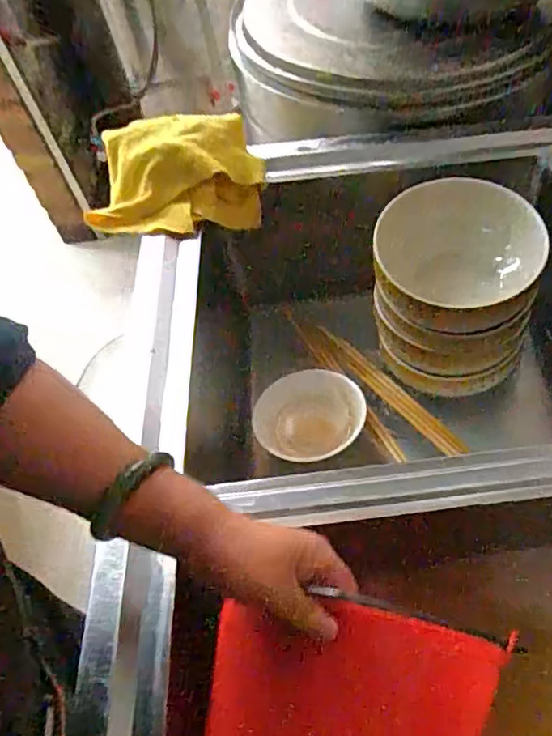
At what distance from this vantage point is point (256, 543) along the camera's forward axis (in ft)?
1.232

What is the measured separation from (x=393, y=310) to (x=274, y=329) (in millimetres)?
194

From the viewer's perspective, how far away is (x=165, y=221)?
0.789m

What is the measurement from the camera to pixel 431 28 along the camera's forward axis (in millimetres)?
963

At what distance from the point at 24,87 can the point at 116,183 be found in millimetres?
1317

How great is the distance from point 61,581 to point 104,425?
0.153 m

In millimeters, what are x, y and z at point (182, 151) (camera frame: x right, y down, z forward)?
(-100, -251, 792)

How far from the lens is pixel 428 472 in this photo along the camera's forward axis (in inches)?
18.98

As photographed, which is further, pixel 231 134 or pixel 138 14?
pixel 138 14

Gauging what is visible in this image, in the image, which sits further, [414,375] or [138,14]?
[138,14]

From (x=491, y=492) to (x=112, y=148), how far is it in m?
0.609

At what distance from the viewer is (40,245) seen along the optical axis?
7.002ft

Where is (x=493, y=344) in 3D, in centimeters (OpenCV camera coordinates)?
(26.8, -2.3, 66.8)

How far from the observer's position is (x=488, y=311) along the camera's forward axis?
2.112 feet

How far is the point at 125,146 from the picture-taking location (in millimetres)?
802

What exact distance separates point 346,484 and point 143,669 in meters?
0.217

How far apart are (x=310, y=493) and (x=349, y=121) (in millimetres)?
638

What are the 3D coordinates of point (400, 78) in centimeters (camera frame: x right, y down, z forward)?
(18.5, -38.5, 85.2)

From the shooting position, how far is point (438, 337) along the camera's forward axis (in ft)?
2.289

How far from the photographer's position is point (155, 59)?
6.933 ft
